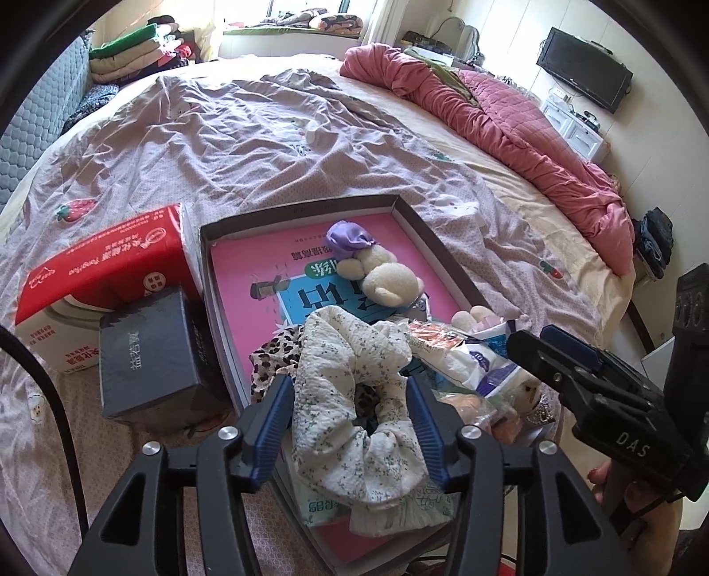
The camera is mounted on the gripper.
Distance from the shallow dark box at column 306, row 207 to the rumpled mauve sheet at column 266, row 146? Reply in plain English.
Somewhere around 8.5 in.
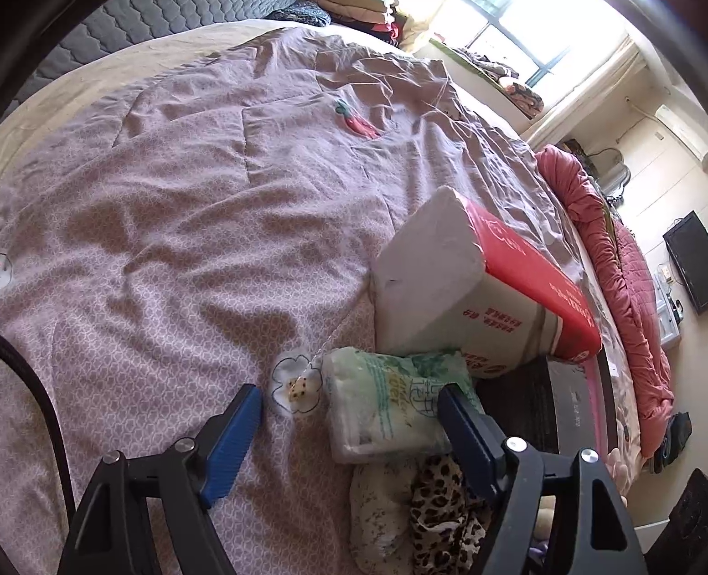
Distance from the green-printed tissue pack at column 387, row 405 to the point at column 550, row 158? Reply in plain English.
Somewhere around 49.7 in.
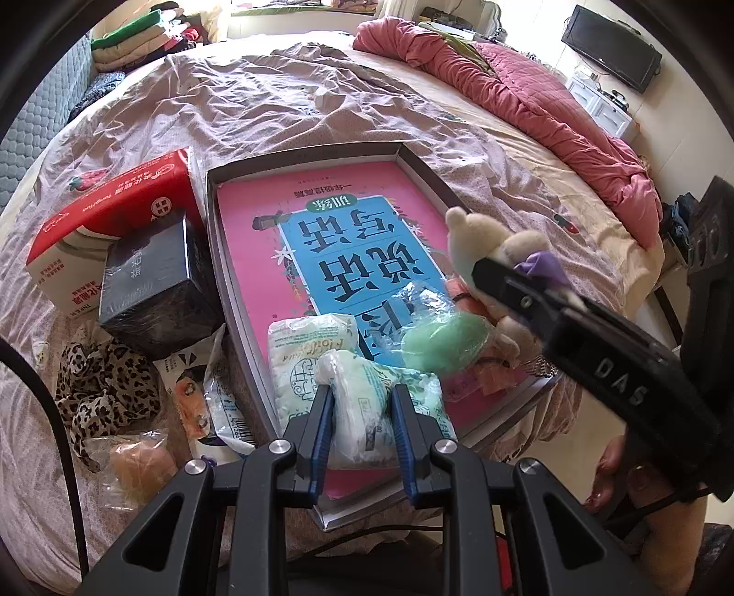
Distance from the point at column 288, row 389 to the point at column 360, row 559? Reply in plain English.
Somewhere around 5.8 in.
